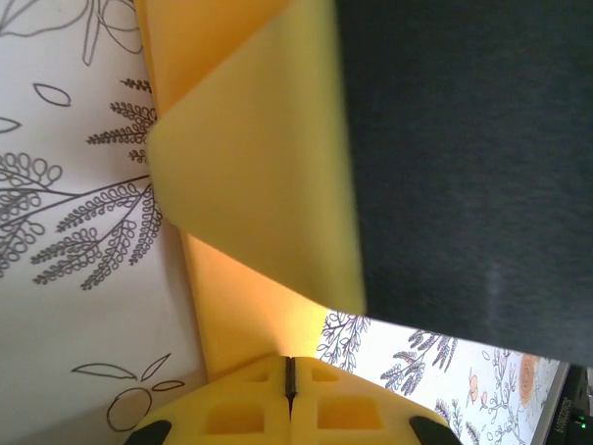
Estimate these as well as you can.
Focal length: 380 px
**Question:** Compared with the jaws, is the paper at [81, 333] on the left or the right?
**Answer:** Left.

